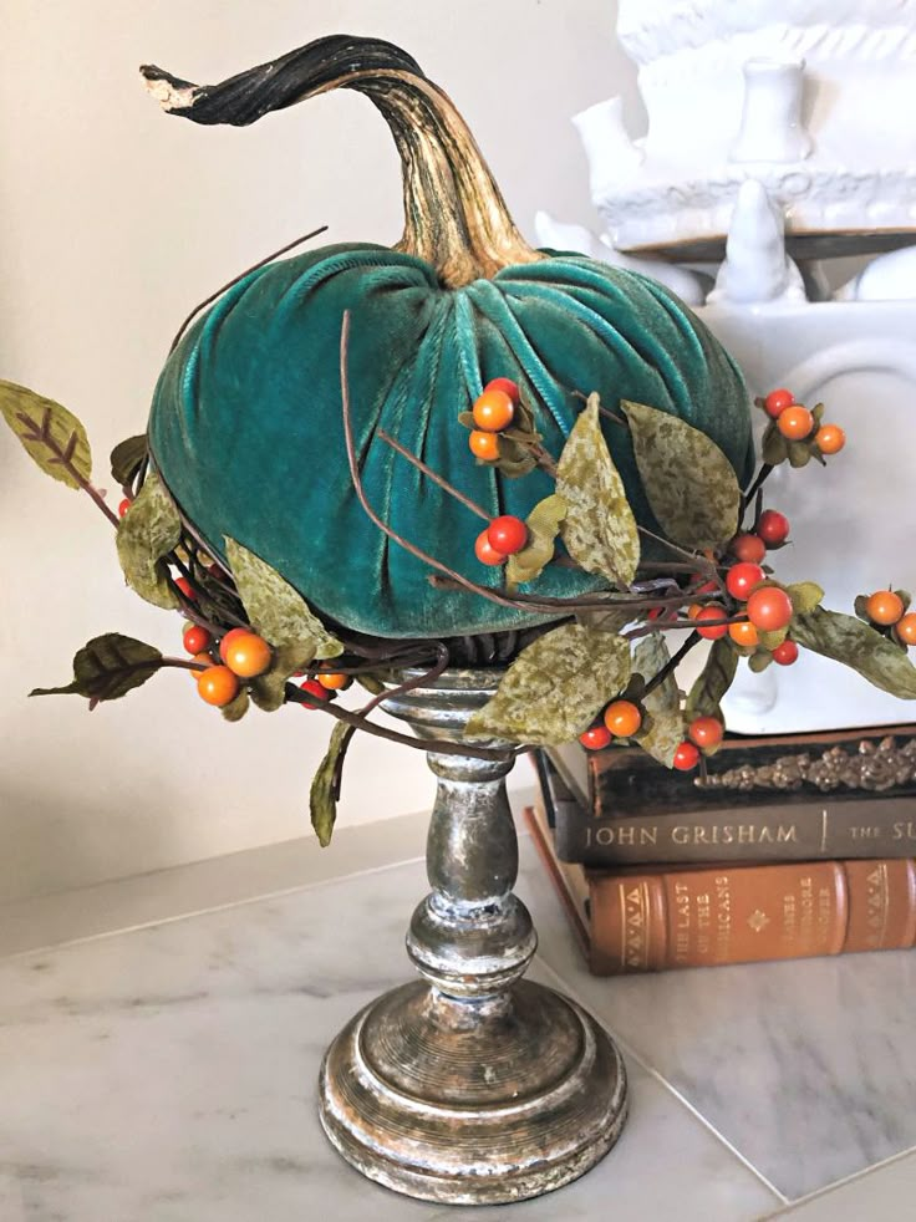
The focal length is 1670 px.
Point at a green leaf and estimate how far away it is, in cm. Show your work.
Position in the image: (596, 504)
Edge pixels: (589, 397), (614, 584)
Size in the image = sqrt((614 - 589)**2 + (584 - 397)**2) = 189 px
True size ~ 5.7 cm
Depth = focal length * true size / size in the image = 1670 * 5.7 / 189 = 50.4 cm
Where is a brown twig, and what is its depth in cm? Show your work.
Position in the image: (240, 278)
Edge pixels: (168, 350), (326, 225)
Size in the image = sqrt((326 - 168)**2 + (350 - 225)**2) = 201 px
True size ~ 7.0 cm
Depth = focal length * true size / size in the image = 1670 * 7.0 / 201 = 58.2 cm
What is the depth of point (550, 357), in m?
0.545
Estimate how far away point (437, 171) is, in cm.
60.8
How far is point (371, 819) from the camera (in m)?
0.981
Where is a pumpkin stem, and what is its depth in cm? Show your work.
Position in the image: (417, 128)
Edge pixels: (141, 69), (540, 255)
Size in the image = sqrt((540 - 141)**2 + (255 - 69)**2) = 440 px
True size ~ 16.0 cm
Depth = focal length * true size / size in the image = 1670 * 16.0 / 440 = 60.7 cm
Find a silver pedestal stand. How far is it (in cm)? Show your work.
Position in the image: (472, 1014)
Edge pixels: (457, 671), (479, 1201)
Size in the image = sqrt((479 - 457)**2 + (1201 - 671)**2) = 530 px
True size ~ 21.4 cm
Depth = focal length * true size / size in the image = 1670 * 21.4 / 530 = 67.4 cm
